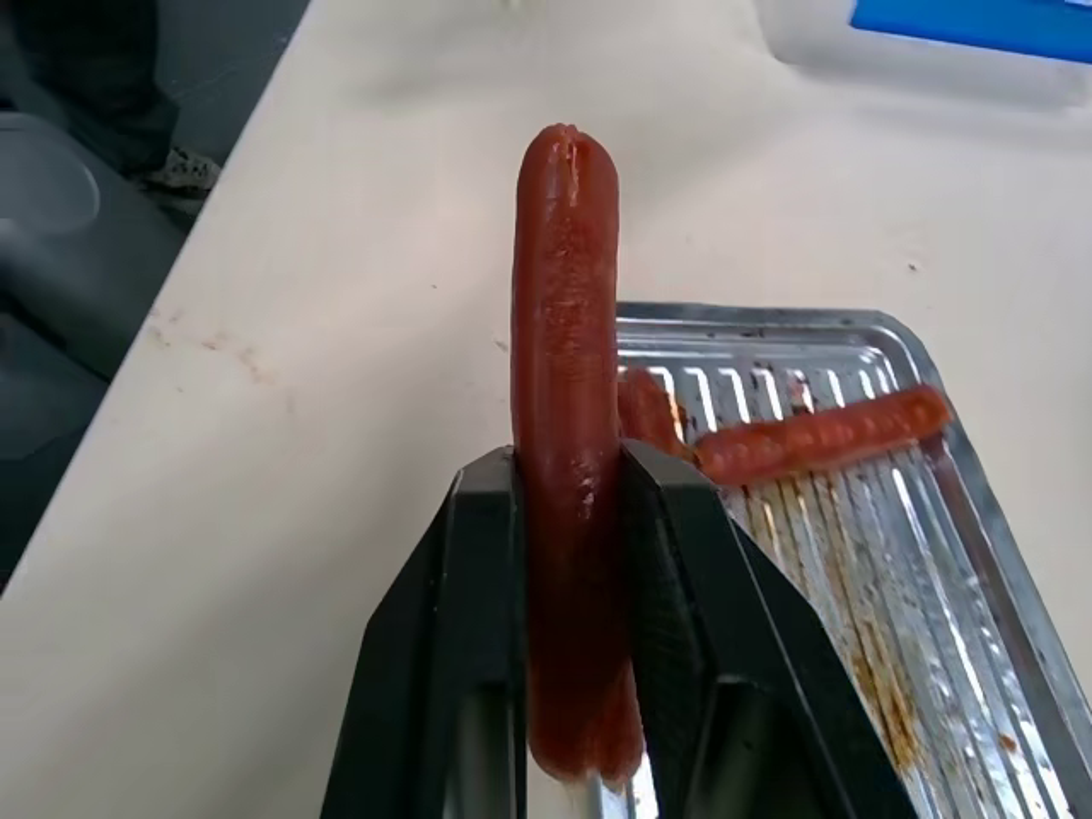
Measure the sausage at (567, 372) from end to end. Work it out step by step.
Physical size ~ 9.0 cm
Edges: (556, 125), (586, 773)
Size in the image = sqrt((586 - 556)**2 + (773 - 125)**2) = 649 px
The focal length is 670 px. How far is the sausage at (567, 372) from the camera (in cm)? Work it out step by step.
Distance = focal length * physical size / size in the image = 670 * 9.0 / 649 = 9.3 cm
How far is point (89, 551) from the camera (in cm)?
16.4
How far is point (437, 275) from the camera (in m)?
0.232
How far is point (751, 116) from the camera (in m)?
0.304
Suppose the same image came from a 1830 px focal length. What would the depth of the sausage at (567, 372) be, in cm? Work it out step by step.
Distance = focal length * physical size / size in the image = 1830 * 9.0 / 649 = 25.4 cm
